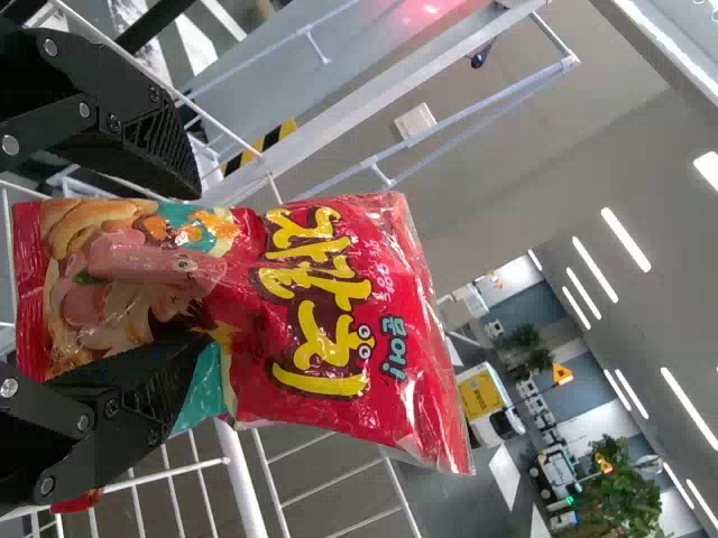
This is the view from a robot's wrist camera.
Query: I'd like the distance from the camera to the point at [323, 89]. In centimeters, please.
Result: Approximately 166.5 cm
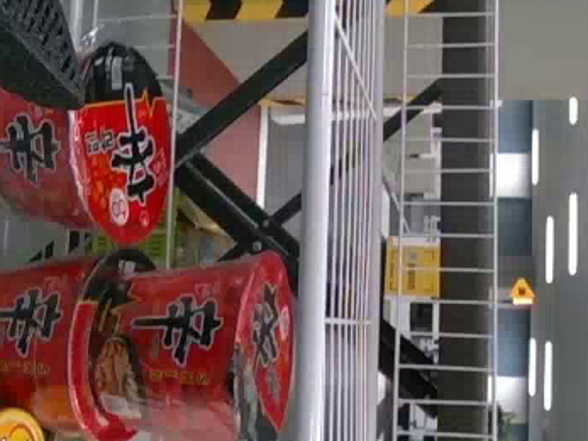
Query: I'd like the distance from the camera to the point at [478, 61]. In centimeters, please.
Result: Approximately 61.1 cm
